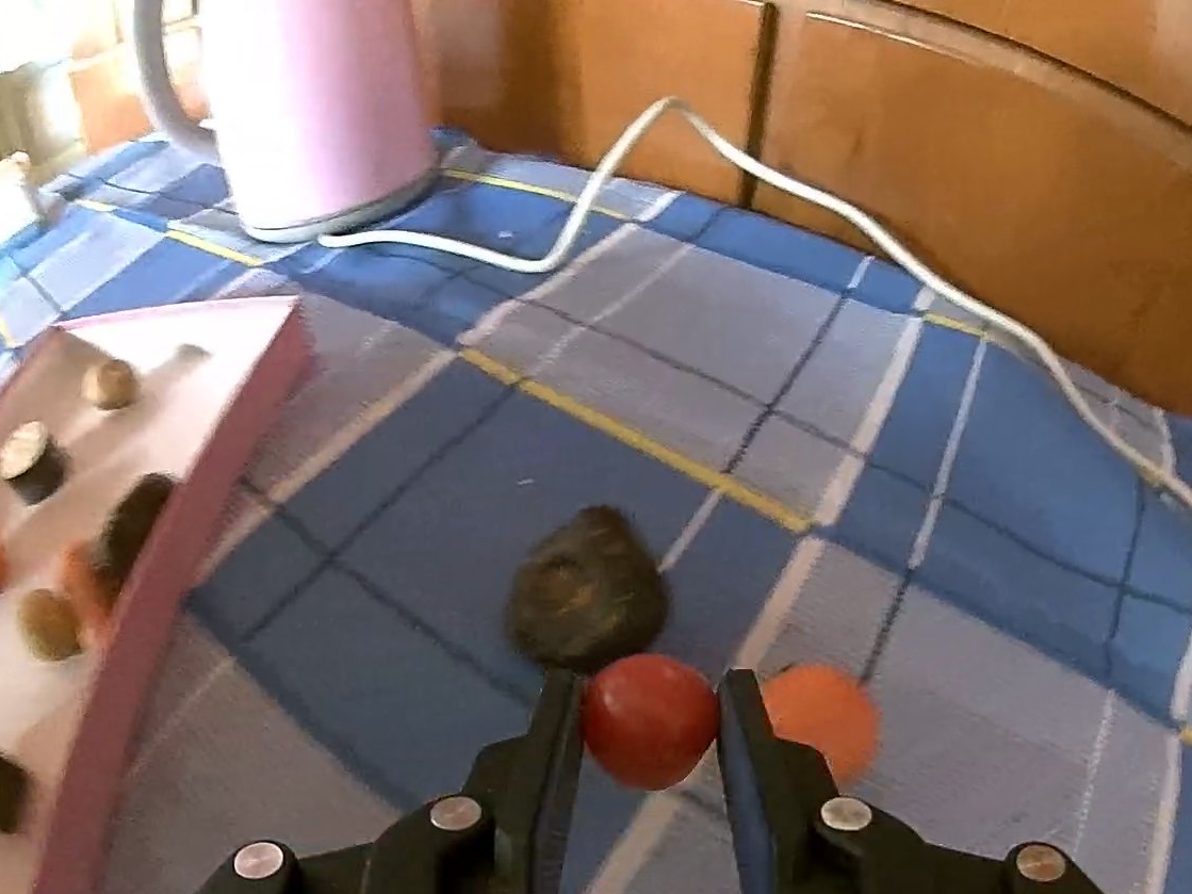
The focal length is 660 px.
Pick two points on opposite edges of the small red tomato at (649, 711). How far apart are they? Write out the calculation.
Real size ≈ 2.5 cm
Edges: (649, 653), (649, 791)
Size in pixels = 791 − 653 = 138 px
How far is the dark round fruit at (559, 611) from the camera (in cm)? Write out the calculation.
Real size ≈ 5.0 cm
Edges: (509, 642), (652, 556)
Size in pixels = √((652 − 509)² + (642 − 556)²) = 167 px
Depth = focal length × real size ÷ size in pixels = 660 × 5.0 ÷ 167 = 19.8 cm
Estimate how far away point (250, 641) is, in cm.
18.1
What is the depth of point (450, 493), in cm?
22.8
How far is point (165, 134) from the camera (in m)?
0.293
